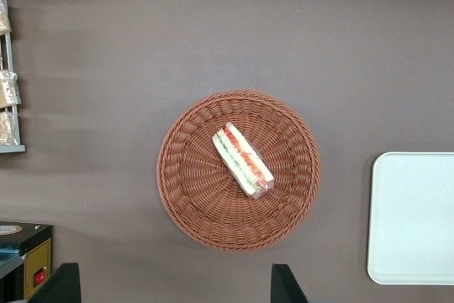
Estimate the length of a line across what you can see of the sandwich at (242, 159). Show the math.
Physical span ≈ 5.1 cm
Edge pixels: (230, 169), (255, 151)
Span in the image = sqrt((255 - 230)^2 + (169 - 151)^2) = 31 px
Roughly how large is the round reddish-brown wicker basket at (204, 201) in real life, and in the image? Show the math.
Physical span ≈ 29.3 cm
Edge pixels: (181, 228), (296, 113)
Span in the image = sqrt((296 - 181)^2 + (228 - 113)^2) = 163 px
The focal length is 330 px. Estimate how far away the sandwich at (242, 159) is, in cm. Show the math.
Depth = focal length * physical span / span in the image = 330 * 5.1 / 31 = 54.3 cm
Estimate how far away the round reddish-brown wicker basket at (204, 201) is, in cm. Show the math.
Depth = focal length * physical span / span in the image = 330 * 29.3 / 163 = 59.3 cm
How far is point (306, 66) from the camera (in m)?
0.621
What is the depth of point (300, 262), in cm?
65.5
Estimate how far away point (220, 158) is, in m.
0.628
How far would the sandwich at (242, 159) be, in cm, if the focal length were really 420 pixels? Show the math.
Depth = focal length * physical span / span in the image = 420 * 5.1 / 31 = 69.1 cm
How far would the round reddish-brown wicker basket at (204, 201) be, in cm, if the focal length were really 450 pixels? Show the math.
Depth = focal length * physical span / span in the image = 450 * 29.3 / 163 = 80.9 cm
